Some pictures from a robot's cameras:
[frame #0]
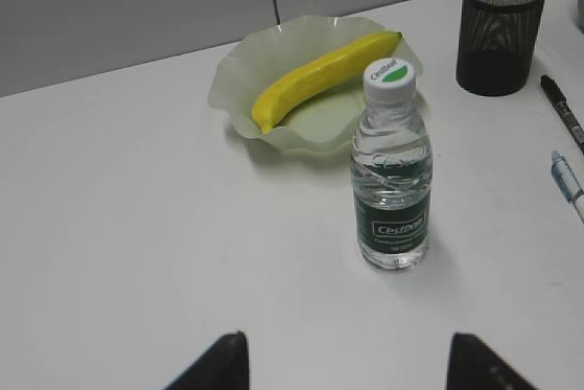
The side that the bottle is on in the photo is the right.
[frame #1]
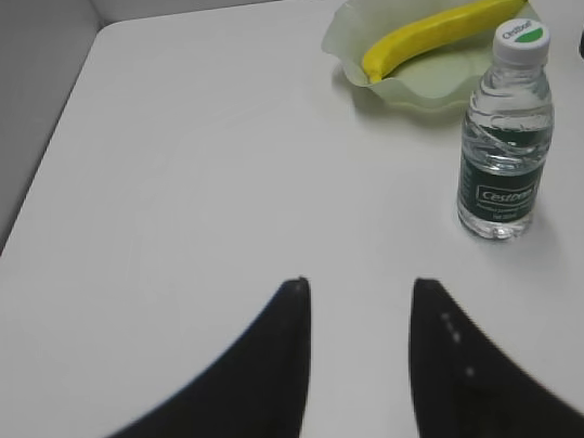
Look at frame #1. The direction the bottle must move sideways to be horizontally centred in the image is left.
